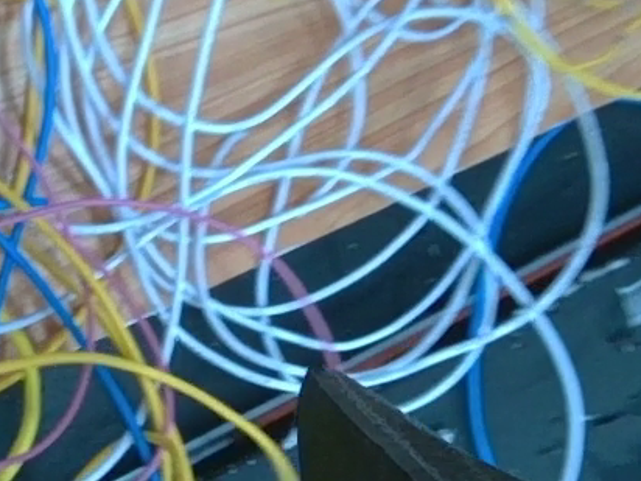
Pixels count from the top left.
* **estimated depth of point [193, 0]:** 21.0 centimetres
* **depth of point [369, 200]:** 23.9 centimetres
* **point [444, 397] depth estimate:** 25.6 centimetres
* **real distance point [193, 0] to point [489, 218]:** 9.6 centimetres
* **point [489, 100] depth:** 25.9 centimetres
